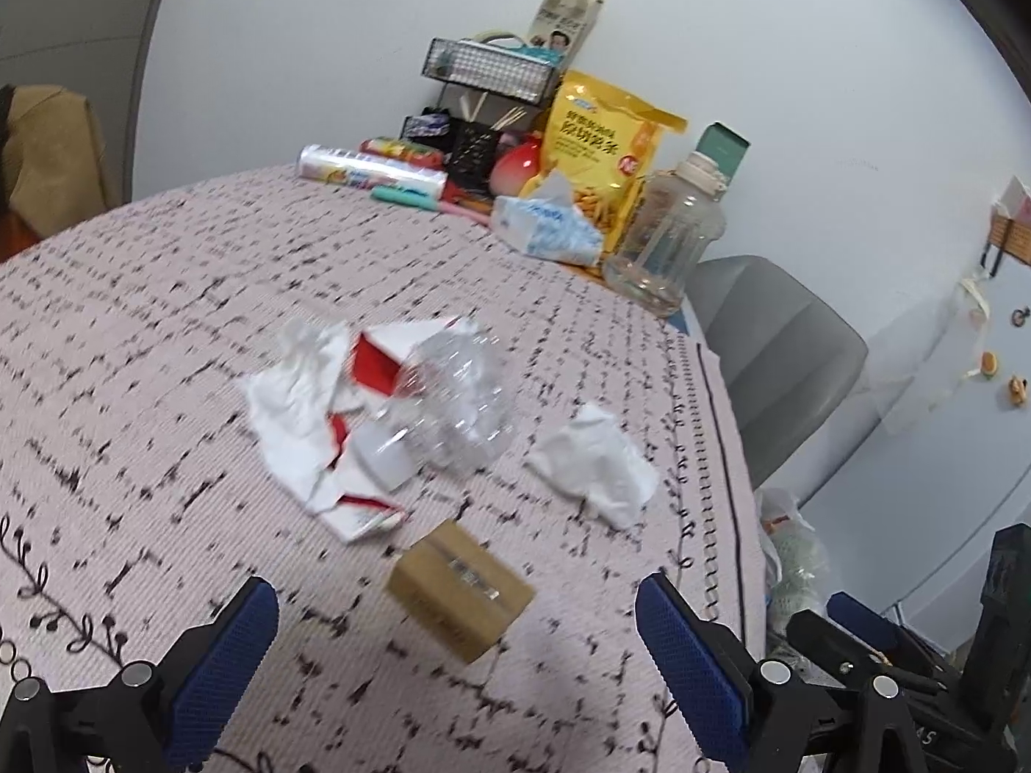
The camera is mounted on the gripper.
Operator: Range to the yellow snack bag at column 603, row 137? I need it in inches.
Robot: 21.7 in.
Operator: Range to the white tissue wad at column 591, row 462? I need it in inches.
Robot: 8.3 in.
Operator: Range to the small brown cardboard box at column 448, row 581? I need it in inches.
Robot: 6.1 in.
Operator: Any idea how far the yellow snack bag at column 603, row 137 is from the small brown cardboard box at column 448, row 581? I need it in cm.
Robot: 71.1 cm.
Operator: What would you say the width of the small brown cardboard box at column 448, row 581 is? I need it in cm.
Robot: 4.5 cm.
